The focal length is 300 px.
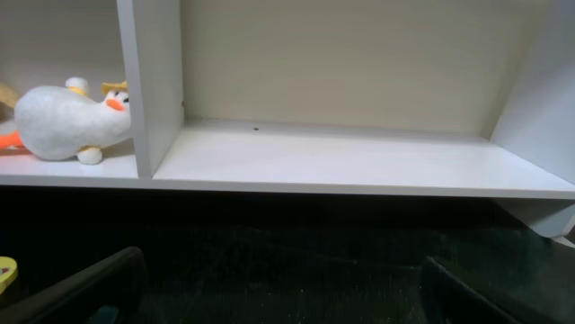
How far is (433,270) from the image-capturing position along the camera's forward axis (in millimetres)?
91

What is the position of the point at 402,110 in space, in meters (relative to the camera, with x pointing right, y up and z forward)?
(0.201, 0.094, 0.508)

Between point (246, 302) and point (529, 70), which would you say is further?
point (529, 70)

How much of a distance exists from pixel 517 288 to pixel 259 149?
1.136 feet

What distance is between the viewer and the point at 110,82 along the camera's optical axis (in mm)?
413

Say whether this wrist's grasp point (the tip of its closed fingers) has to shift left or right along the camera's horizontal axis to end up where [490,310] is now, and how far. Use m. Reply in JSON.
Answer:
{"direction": "right", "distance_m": 0.048}

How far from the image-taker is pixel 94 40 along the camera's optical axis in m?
0.388

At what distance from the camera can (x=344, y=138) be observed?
1.501 feet

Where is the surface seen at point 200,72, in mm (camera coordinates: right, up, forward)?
(-130, 141, 448)

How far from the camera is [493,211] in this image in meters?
0.482

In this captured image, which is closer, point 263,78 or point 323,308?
point 323,308

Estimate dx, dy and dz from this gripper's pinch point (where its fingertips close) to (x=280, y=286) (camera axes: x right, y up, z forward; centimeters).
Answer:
(-0.6, -9.8, 21.1)

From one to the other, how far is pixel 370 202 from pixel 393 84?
19.9cm

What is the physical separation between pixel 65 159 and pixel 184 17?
24.4 cm

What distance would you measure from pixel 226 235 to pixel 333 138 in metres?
0.213

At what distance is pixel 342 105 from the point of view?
19.48 inches

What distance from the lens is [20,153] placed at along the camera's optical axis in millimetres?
320

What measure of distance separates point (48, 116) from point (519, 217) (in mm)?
644

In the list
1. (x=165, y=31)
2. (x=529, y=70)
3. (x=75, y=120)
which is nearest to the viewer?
(x=75, y=120)

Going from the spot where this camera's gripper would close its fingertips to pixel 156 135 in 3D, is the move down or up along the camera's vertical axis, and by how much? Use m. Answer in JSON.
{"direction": "up", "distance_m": 0.062}

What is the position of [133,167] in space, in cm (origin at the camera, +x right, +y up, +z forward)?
(-16.4, -0.3, 31.5)

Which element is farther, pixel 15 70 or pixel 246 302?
pixel 15 70

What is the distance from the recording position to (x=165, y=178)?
30.1 cm

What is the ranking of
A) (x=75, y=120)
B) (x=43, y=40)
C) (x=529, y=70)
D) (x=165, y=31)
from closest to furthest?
(x=75, y=120)
(x=165, y=31)
(x=43, y=40)
(x=529, y=70)

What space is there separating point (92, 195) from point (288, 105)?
0.325 metres

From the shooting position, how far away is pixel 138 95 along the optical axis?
276 mm

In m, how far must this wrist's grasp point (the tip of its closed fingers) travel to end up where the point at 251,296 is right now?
0.224
